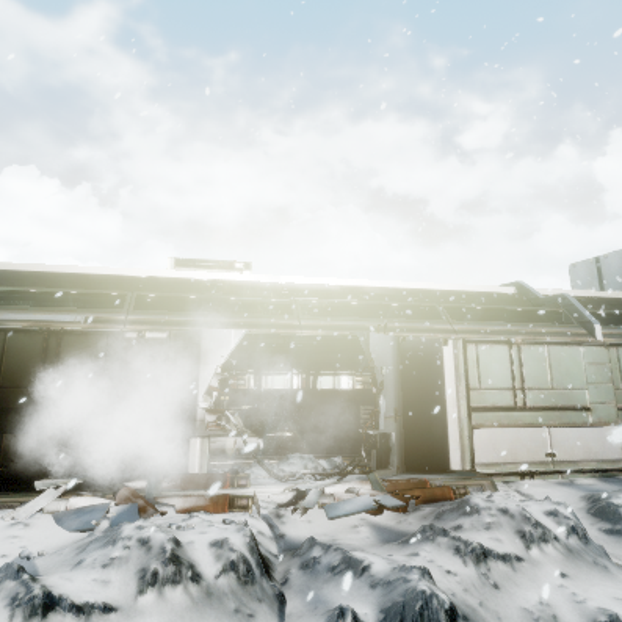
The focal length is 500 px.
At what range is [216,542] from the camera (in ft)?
20.2

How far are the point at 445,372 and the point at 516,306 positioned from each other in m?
3.26

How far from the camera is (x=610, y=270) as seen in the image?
68.7 ft

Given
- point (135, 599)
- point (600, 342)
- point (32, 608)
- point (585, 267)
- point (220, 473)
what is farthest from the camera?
point (585, 267)

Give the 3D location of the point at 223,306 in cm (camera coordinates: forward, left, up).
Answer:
(1534, 270, 19)

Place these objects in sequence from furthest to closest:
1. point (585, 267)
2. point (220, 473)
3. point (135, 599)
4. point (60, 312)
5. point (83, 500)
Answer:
point (585, 267) > point (60, 312) > point (220, 473) > point (83, 500) > point (135, 599)

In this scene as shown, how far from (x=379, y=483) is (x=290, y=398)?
9.38 metres

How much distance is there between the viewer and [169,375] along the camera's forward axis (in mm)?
9574

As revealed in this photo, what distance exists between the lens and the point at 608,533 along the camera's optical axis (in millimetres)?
8796

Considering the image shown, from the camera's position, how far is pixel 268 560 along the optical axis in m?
6.90

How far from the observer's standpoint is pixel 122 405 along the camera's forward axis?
970 cm

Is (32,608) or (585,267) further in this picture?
(585,267)

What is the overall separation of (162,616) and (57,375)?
17.6ft

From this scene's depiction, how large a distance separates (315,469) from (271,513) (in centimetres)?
220

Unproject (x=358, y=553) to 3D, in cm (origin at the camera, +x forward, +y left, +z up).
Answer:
(666, -56, -295)

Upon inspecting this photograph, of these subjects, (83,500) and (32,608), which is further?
(83,500)

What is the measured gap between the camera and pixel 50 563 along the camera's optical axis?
629 cm

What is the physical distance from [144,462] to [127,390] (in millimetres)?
1351

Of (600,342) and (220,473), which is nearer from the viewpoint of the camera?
(220,473)

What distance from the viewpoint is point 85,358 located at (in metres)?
9.40

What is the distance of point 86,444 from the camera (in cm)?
926

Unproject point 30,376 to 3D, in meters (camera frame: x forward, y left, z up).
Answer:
(9.16, 5.09, -1.16)

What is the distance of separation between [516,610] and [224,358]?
568 cm
